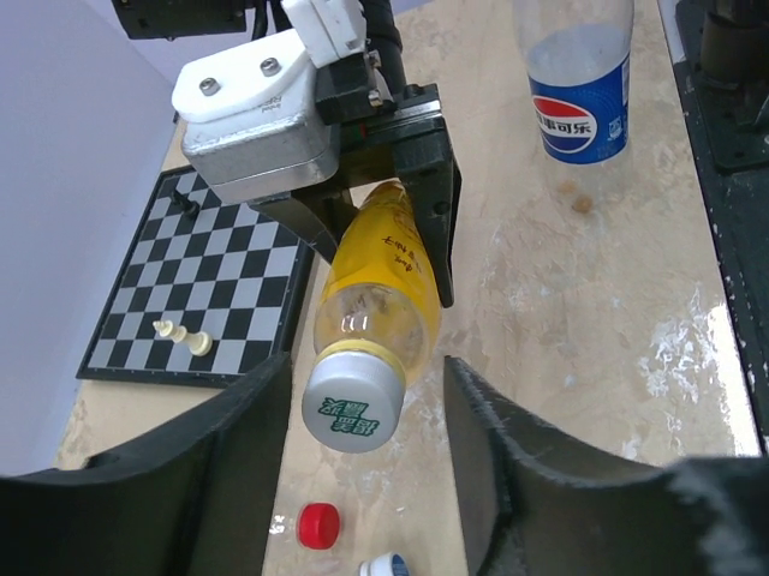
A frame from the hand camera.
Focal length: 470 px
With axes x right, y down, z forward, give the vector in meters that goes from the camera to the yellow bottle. (-0.005, 0.010, 0.167)
